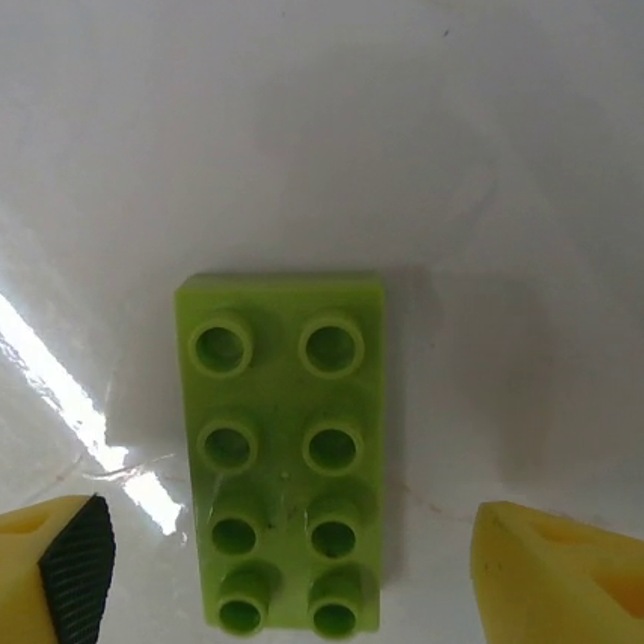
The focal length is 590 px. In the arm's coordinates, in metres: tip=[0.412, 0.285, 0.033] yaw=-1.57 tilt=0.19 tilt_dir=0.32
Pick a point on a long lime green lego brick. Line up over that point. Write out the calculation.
Long lime green lego brick: at (282, 472)
Spot straight below the gripper: (292, 511)
Offset right in the picture ≈ -0.001 m
Offset up in the picture ≈ 0.007 m
Picture right, in the arm's axes = (cos(yaw), sin(yaw)) = (cos(-1.57), sin(-1.57)) = (0.001, -1.000)
Picture up, in the arm's axes = (-sin(yaw), cos(yaw)) = (1.000, 0.001)
Move = offset right * picture right + offset up * picture up = -0.001 * (0.001, -1.000) + 0.007 * (1.000, 0.001) = (0.007, 0.001) m
Goal = tip + move = (0.412, 0.285) + (0.007, 0.001) = (0.419, 0.286) m
Distance to move = sqrt(0.007^2 + 0.001^2) = 0.007 m
Lined up before the move (within 0.02 m)? 0.007 < 0.02, so yes
